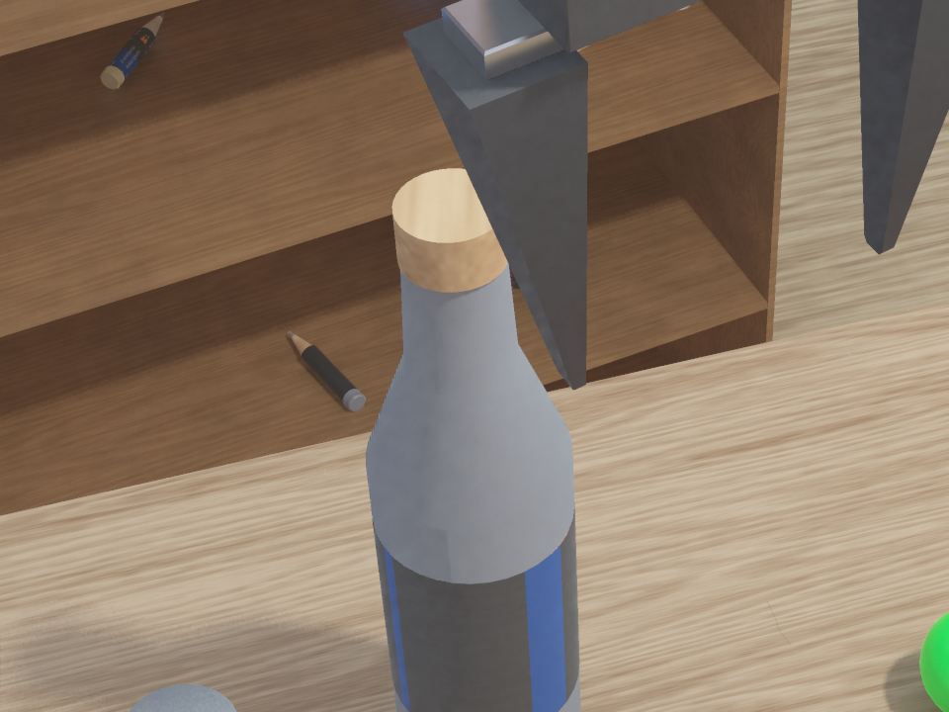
1. Find the depth of the bottle at (471, 480).
(A) 61 cm (B) 42 cm
(A) 61 cm
2. Find the depth of the surface at (288, 195).
(A) 146 cm (B) 103 cm (C) 51 cm (D) 73 cm
(A) 146 cm
3. Find the depth of the surface at (561, 383).
(A) 378 cm (B) 190 cm
(B) 190 cm
4. Find the depth of the surface at (800, 209).
(A) 839 cm (B) 1695 cm (C) 415 cm (D) 205 cm
(D) 205 cm
5. Find the depth of the surface at (517, 675).
(A) 250 cm (B) 34 cm (C) 66 cm (D) 129 cm
(C) 66 cm
6. Find the depth of the surface at (187, 446).
(A) 300 cm (B) 83 cm (C) 569 cm (D) 158 cm
(D) 158 cm
7. How far is the surface at (404, 540) from me, looking through this camera?
(A) 215 cm (B) 34 cm (C) 63 cm (D) 116 cm
(C) 63 cm
8. Give me the direct distance from the surface at (517, 675) to the bottle at (471, 480).
(A) 2 cm (B) 4 cm (C) 8 cm
(C) 8 cm
